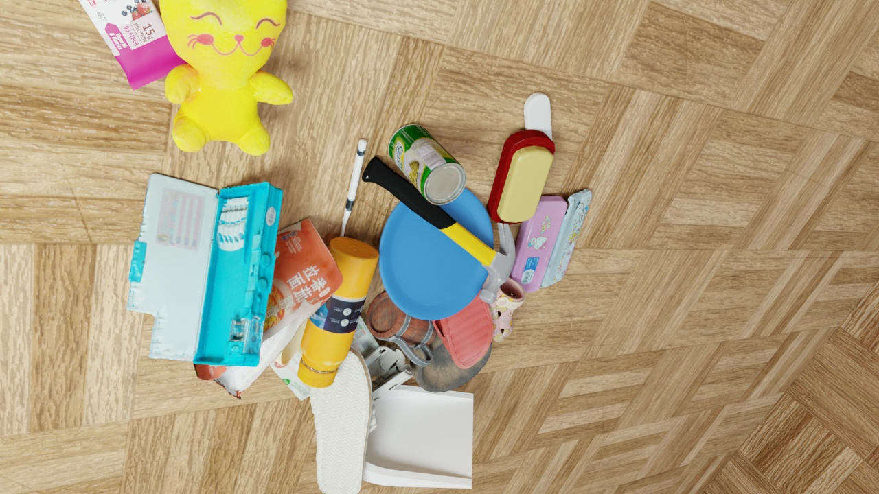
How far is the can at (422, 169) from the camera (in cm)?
88.2
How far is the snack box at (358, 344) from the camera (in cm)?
108.3
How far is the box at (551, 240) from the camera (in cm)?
119.0
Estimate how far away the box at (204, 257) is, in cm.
78.1
